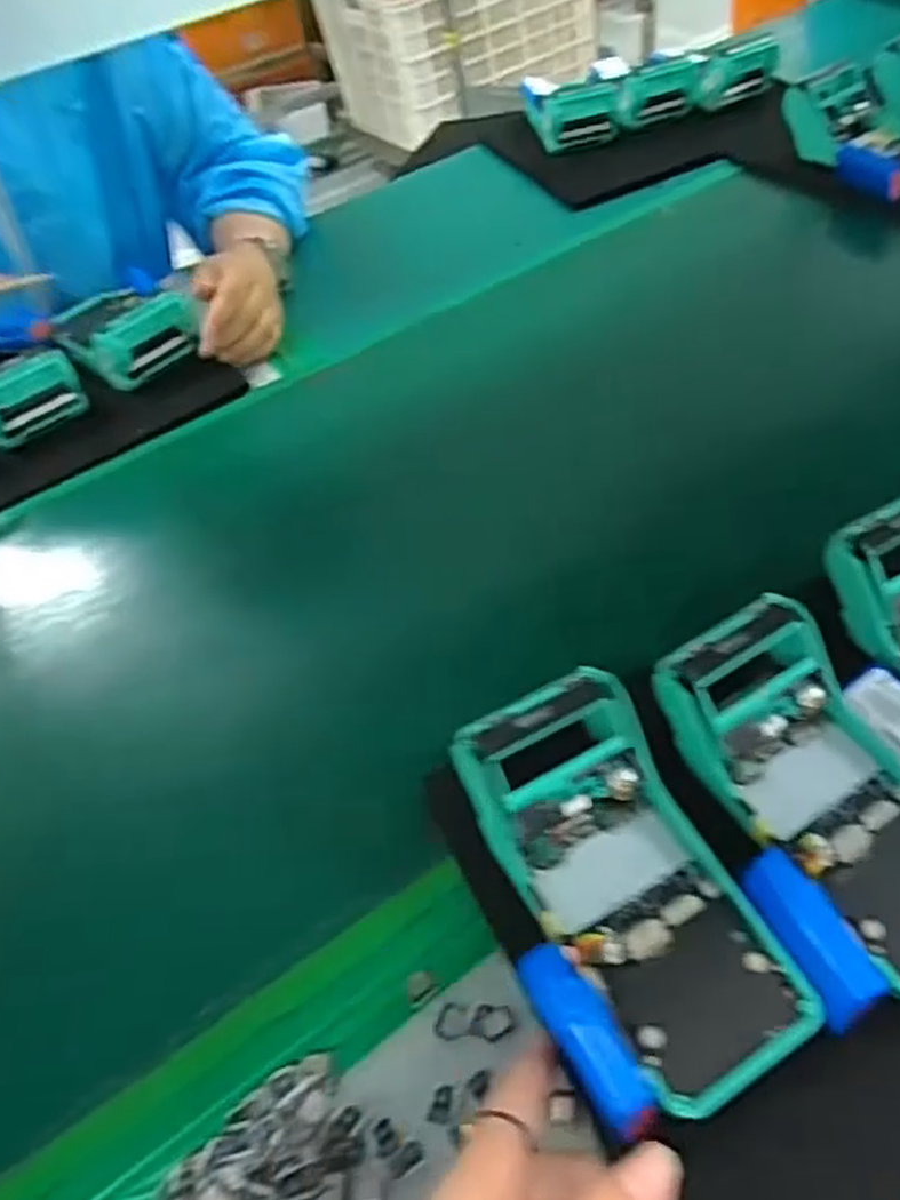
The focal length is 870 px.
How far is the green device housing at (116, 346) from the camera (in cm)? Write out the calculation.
Opposite edges: (51, 336), (199, 336)
Actual span ≈ 13.1 cm
Apparent span = 199 - 51 = 148 px
Depth = focal length * actual span / apparent span = 870 * 13.1 / 148 = 77.0 cm
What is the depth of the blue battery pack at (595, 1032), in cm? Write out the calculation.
Opposite edges: (534, 947), (643, 1132)
Actual span ≈ 8.1 cm
Apparent span = sqrt((643 - 534)^2 + (1132 - 947)^2) = 215 px
Depth = focal length * actual span / apparent span = 870 * 8.1 / 215 = 32.8 cm
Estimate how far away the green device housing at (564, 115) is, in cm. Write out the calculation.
Opposite edges: (523, 110), (618, 110)
Actual span ≈ 10.7 cm
Apparent span = 618 - 523 = 95 px
Depth = focal length * actual span / apparent span = 870 * 10.7 / 95 = 98.0 cm
